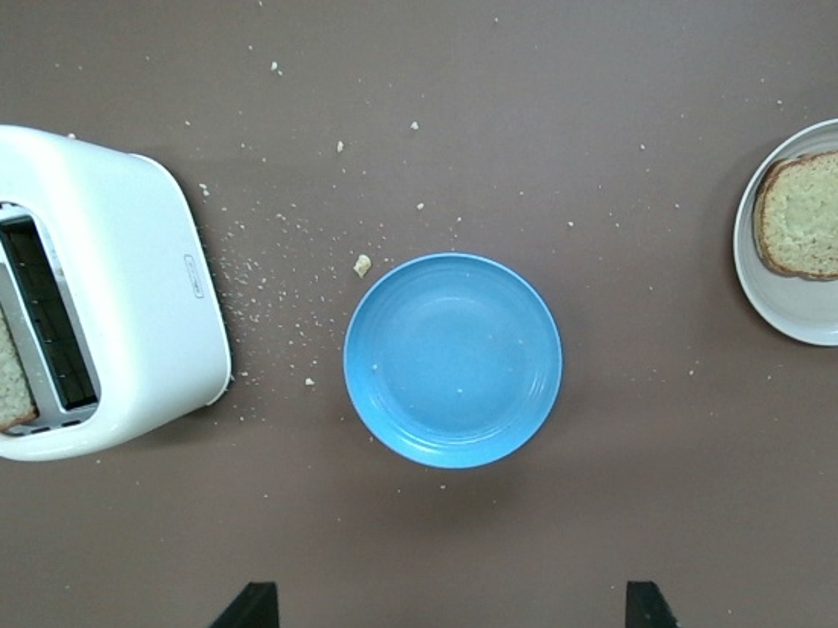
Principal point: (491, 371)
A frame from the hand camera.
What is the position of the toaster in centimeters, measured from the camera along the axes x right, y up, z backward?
(-25.9, 4.5, -39.7)
